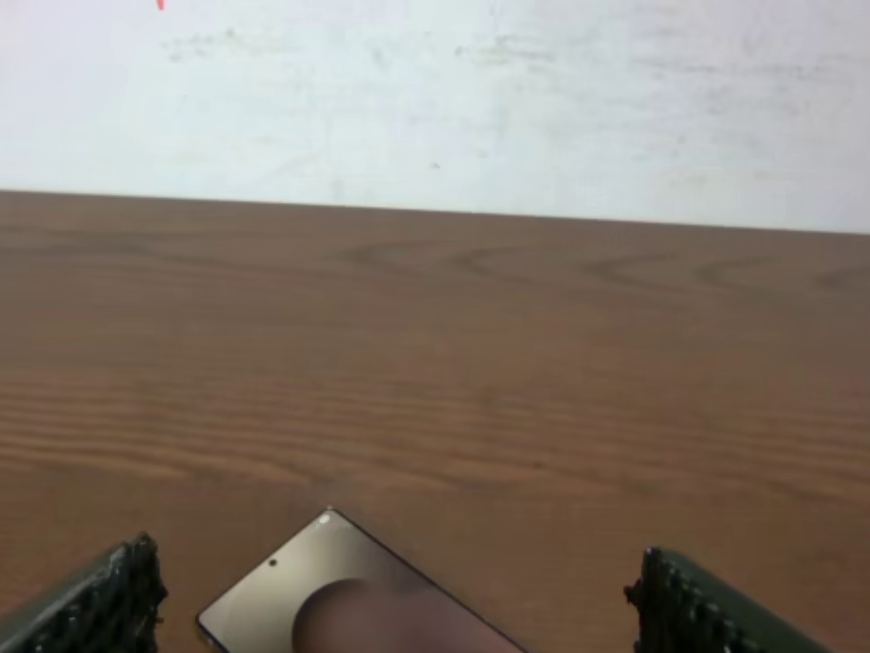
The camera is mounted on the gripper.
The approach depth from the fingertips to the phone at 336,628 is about four inches.
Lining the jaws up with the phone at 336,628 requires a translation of one inch to the left and five inches down.
